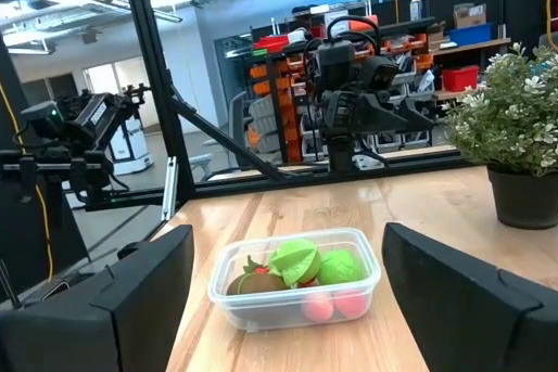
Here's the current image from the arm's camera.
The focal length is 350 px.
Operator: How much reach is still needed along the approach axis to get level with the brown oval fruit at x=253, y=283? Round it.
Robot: About 20 centimeters.
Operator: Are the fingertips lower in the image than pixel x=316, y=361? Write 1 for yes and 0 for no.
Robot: 0.
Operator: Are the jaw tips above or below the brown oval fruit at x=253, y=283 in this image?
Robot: Above.
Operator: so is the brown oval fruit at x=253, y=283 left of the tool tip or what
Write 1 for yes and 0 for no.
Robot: 1
